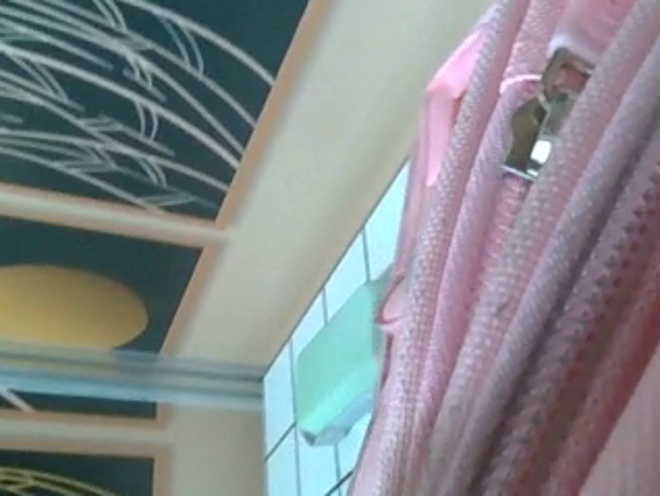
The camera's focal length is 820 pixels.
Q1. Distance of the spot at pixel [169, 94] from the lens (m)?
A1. Around 0.633 meters.

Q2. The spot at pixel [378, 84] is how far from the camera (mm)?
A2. 629 millimeters or so.

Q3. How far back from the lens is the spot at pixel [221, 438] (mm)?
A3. The camera is 941 millimeters from the spot at pixel [221, 438].

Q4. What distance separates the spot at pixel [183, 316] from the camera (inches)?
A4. It's roughly 34.7 inches from the lens.

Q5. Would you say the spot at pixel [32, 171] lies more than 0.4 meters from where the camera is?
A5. yes

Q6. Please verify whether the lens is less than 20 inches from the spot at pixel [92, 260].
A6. no

